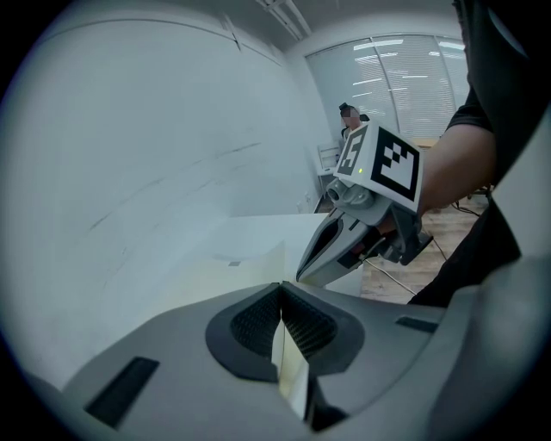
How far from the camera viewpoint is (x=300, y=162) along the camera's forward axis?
4.763ft

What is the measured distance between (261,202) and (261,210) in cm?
5.4

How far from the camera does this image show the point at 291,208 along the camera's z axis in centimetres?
123.2

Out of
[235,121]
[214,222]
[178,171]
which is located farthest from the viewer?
[235,121]

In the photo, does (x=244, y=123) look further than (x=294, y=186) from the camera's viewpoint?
No

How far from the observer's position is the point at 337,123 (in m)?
1.72

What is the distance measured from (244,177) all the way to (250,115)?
1.606 ft

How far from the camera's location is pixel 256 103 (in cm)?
82.6

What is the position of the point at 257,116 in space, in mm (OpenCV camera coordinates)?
(-153, -791, 847)

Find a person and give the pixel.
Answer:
(353, 116)

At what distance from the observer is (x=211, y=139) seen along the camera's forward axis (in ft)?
1.86

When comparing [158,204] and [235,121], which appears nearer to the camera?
[158,204]

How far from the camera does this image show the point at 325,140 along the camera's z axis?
1.95 metres

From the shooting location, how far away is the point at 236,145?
0.70 m

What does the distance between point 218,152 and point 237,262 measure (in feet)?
1.90

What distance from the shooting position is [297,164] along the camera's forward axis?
4.496ft

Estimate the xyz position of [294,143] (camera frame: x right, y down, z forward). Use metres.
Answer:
(0.183, -0.845, 1.327)

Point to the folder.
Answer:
(233,268)

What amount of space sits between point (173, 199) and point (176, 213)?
0.06 meters
